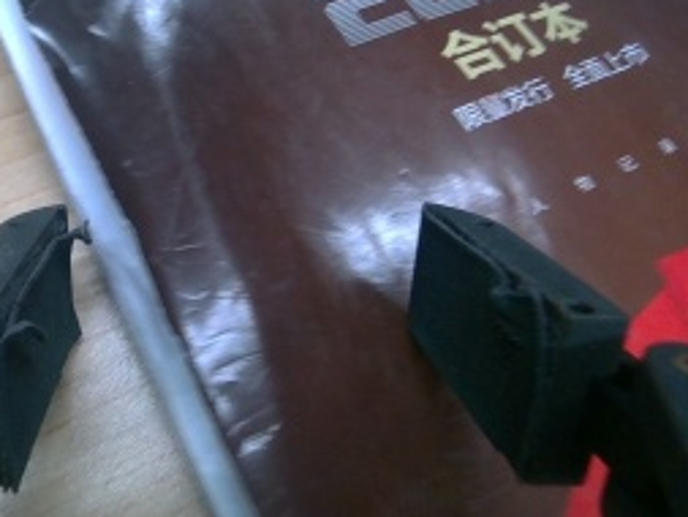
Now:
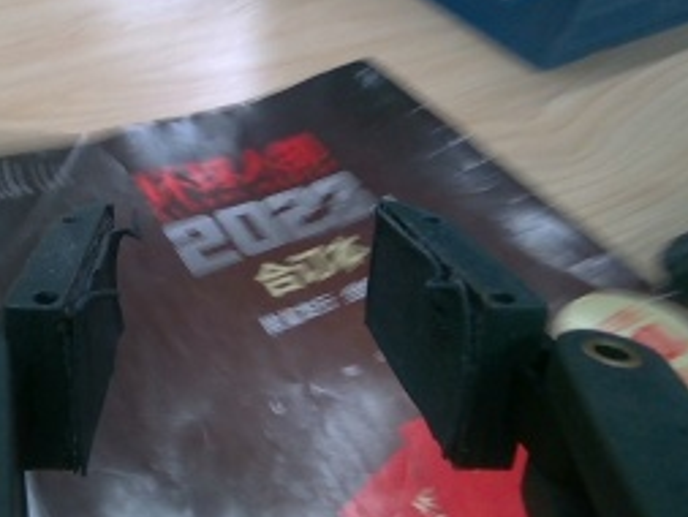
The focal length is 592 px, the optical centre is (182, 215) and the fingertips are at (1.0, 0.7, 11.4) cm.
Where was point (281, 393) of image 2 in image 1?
[485, 208]
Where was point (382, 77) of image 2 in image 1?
out of view
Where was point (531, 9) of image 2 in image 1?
out of view
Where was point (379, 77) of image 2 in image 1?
out of view
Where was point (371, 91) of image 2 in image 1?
out of view
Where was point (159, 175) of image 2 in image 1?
out of view
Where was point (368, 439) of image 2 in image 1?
[613, 271]
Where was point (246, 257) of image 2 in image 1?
[422, 21]
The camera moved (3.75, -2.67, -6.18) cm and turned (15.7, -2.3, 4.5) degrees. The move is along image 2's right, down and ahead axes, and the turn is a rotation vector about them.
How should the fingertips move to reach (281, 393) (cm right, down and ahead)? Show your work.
Same point in image 1: (485, 208)
Lens distortion: small
Without the rotation = (485, 208) rotated by (-15.7, 2.3, -4.5) degrees = (530, 349)
Shift in x = 530 - 281 = 249 px
Pixels from centre = 530 - 182 = 348 px
Depth = (focal length * move right - pixels from centre * move ahead) / shift = (592 * 3.75 - 348 * (-6.18)) / 249 = (2220 - (-2150.64)) / 249 = 4370.64 / 249 = 17.6 cm
Right of the camera = (x - centre x) * depth / focal length = (281 - 182) * 17.6 / 592 = 2.9 cm
Down from the camera = (y - centre y) * depth / focal length = (393 - 215) * 17.6 / 592 = 5.3 cm
Offset = (right, down, depth) - fingertips = (2.9, 5.3, 17.6) - (1.0, 0.7, 11.4) = (1.9, 4.6, 6.2) cm
Between the fingers? no
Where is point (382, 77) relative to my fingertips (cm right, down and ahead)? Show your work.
Same point in image 1: out of view, so can't triangulate
Estimated depth ~ 27.7 cm
Right of the camera = (x - centre x) * depth / focal length = (382 - 182) * 27.7 / 592 = 9.4 cm
Down from the camera = (y - centre y) * depth / focal length = (77 - 215) * 27.7 / 592 = -6.5 cm
Offset = (right, down, depth) - fingertips = (9.4, -6.5, 27.7) - (1.0, 0.7, 11.4) = (8.4, -7.2, 16.3) cm
Between the fingers? no
